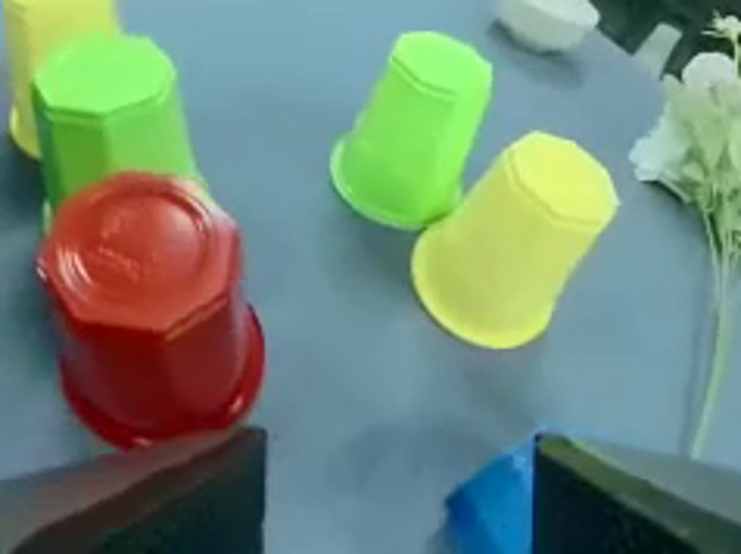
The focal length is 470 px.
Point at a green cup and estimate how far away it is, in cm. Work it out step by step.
Pixel: (396, 166)
Endpoints: (373, 220), (461, 44)
Size in pixels = √((461 − 373)² + (220 − 44)²) = 197 px
Real size ≈ 9.4 cm
Depth = focal length × real size ÷ size in pixels = 470 × 9.4 ÷ 197 = 22.4 cm
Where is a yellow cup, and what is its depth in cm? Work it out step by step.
Pixel: (496, 266)
Endpoints: (444, 321), (600, 165)
Size in pixels = √((600 − 444)² + (321 − 165)²) = 221 px
Real size ≈ 9.3 cm
Depth = focal length × real size ÷ size in pixels = 470 × 9.3 ÷ 221 = 19.8 cm
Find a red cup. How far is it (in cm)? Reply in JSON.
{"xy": [141, 259], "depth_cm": 10.1}
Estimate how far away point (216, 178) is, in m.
0.22
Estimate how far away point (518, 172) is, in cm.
16.9
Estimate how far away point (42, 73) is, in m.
0.13
